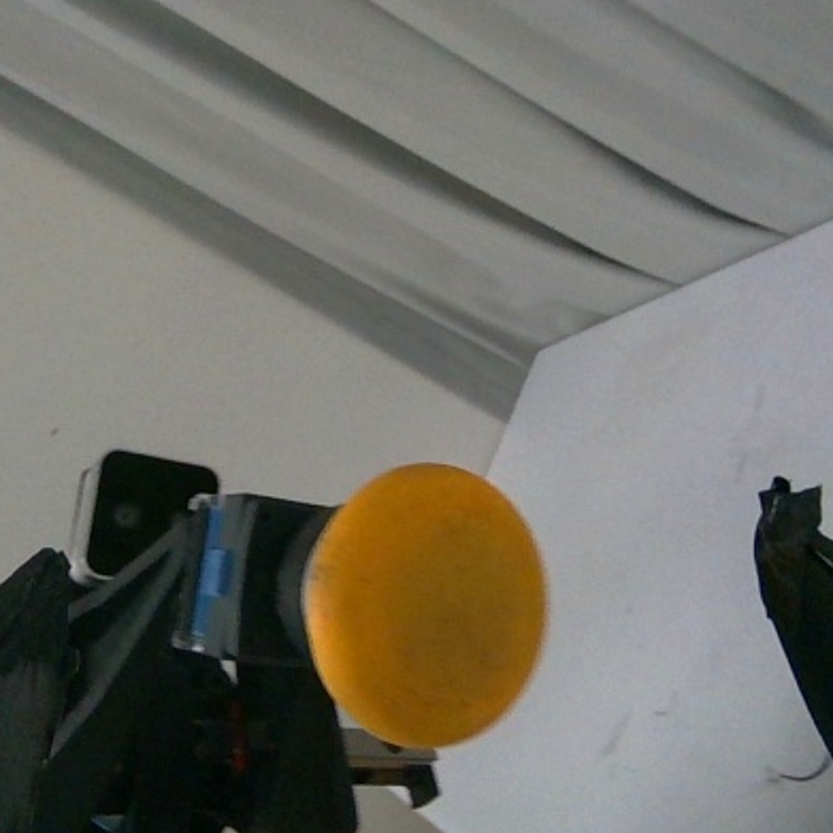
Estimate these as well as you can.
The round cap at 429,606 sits 0.02 metres from the gripper's fingertips.
